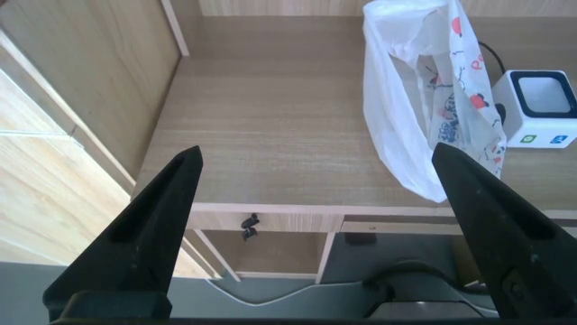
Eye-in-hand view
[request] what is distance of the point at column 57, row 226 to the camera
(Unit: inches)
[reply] 24.6 in
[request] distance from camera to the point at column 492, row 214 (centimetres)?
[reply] 9.0 cm
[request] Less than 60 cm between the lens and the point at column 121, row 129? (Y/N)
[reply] Y
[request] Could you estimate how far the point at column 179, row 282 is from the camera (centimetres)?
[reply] 104.5 cm
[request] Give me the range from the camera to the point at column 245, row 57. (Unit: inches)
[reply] 23.3 in
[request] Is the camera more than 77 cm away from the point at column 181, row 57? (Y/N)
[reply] N
